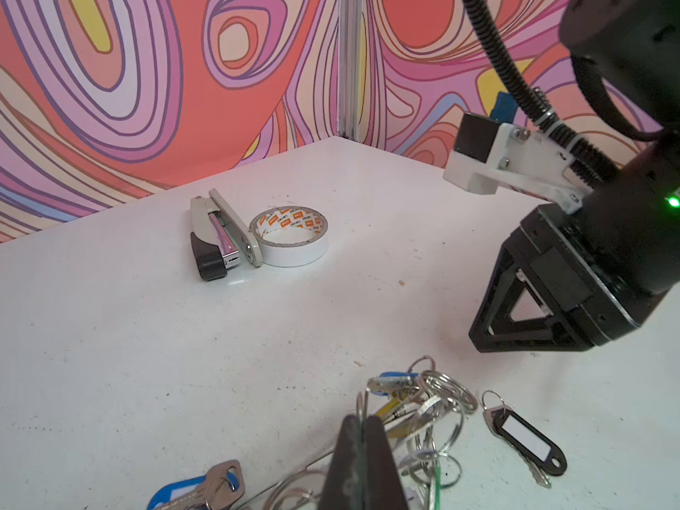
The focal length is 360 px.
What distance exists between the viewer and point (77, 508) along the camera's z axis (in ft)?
0.716

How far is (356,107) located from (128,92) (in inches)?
18.06

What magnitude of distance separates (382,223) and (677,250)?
0.342 m

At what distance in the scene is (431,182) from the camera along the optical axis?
0.586 metres

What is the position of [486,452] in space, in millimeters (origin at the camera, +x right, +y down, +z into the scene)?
(98, 121, 238)

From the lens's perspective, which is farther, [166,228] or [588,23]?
[166,228]

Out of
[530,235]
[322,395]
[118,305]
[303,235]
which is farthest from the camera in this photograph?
[303,235]

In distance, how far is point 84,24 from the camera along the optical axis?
17.57 inches

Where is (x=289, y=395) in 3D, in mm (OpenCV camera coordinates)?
(-36, 96, 273)

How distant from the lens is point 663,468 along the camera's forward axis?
8.99 inches

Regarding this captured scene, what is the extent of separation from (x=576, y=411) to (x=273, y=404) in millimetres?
222

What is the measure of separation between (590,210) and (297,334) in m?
0.236

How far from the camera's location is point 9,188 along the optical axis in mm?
452

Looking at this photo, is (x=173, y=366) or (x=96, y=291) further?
(x=96, y=291)

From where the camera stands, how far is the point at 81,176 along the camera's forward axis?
499 millimetres

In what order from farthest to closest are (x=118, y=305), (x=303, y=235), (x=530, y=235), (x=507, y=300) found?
(x=303, y=235) → (x=118, y=305) → (x=507, y=300) → (x=530, y=235)

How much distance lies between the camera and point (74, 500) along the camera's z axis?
222mm

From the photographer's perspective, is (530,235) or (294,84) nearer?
(530,235)

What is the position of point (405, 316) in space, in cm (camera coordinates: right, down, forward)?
(6.3, 5.4, 33.8)

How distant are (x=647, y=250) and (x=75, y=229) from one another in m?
0.555

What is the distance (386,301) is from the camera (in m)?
0.354

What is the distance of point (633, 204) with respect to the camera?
0.158 metres

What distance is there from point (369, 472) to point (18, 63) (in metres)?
0.561
